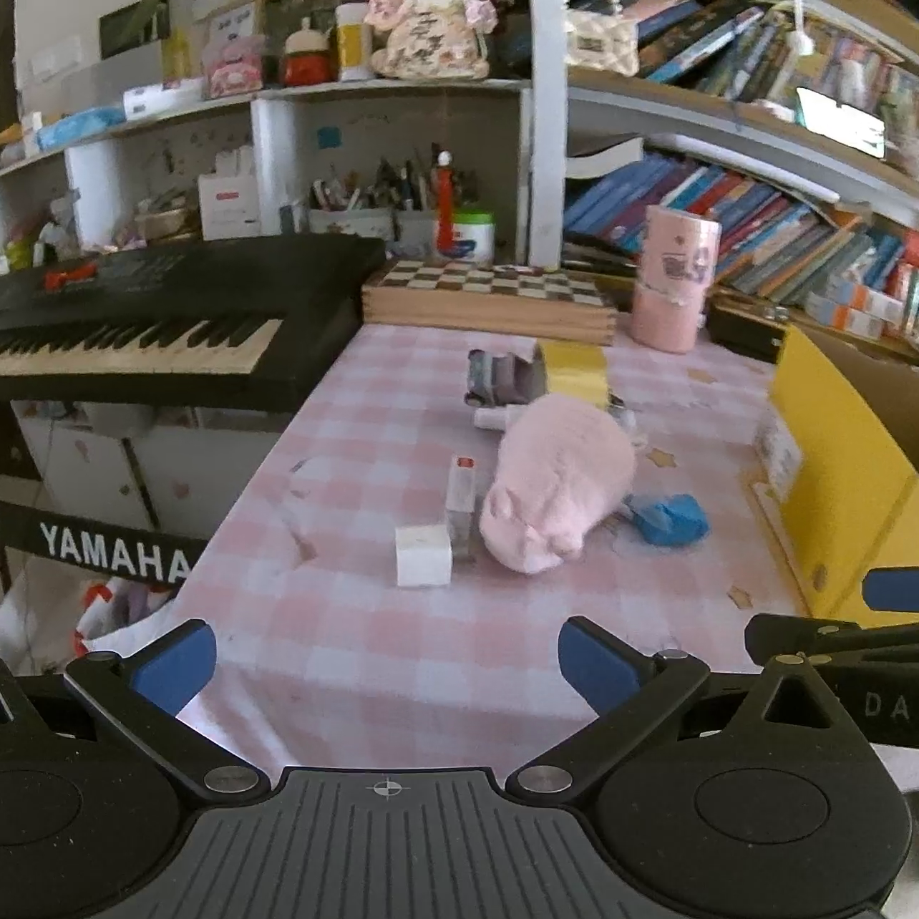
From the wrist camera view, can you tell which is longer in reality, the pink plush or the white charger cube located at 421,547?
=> pink plush
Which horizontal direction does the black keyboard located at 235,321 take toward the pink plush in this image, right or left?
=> right
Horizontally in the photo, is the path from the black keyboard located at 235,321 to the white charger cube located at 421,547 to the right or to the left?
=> right
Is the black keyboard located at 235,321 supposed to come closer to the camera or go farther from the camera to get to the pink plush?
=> closer
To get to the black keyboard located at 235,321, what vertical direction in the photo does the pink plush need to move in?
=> up
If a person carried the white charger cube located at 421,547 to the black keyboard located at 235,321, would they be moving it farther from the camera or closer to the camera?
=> farther
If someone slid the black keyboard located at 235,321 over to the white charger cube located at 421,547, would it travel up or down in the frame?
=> down
